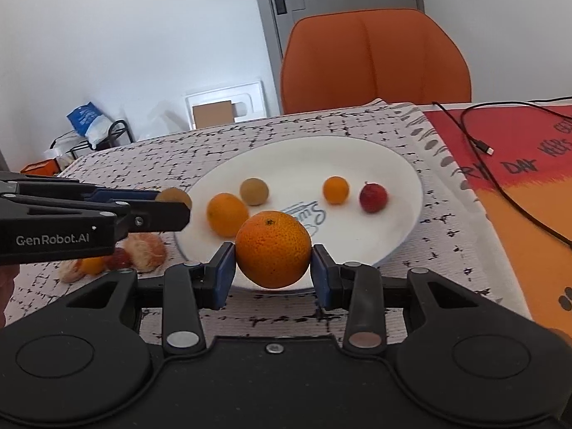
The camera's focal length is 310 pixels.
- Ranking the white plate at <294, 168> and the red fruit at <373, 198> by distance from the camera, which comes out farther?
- the white plate
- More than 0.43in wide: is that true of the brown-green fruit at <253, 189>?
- yep
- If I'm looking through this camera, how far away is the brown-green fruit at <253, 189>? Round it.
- 29cm
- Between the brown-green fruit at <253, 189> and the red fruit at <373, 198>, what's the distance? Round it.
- 11cm
